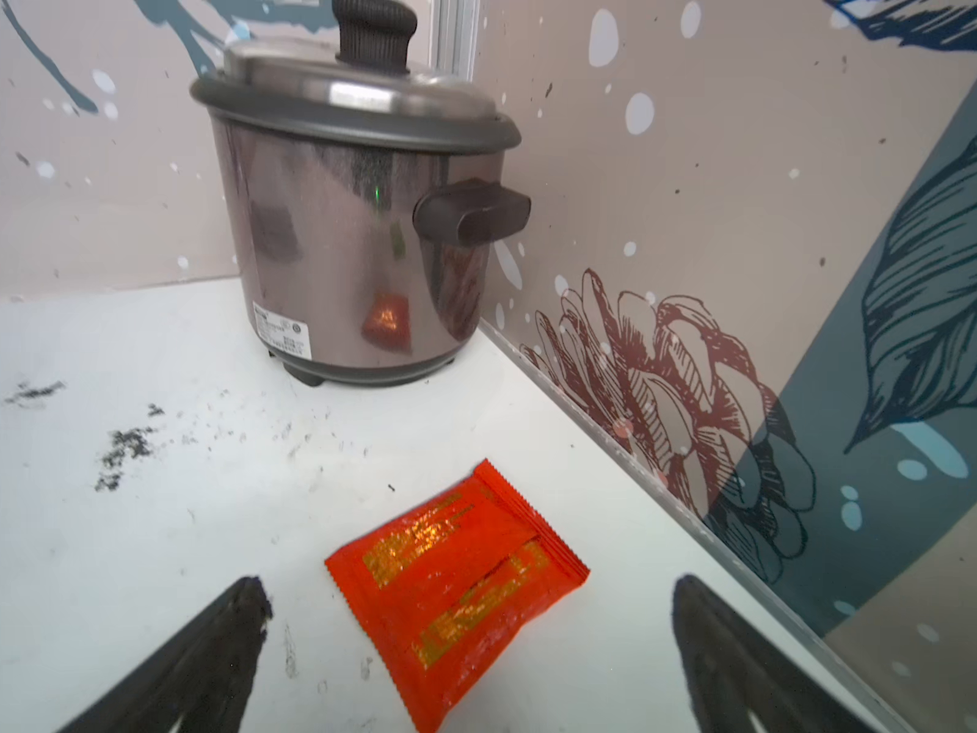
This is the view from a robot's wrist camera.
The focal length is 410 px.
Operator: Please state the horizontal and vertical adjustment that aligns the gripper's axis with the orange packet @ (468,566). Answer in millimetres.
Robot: Left: 1 mm and down: 87 mm.
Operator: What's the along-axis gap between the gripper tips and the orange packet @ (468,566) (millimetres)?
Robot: About 77 mm.
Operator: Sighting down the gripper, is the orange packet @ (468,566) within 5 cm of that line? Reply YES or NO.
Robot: NO
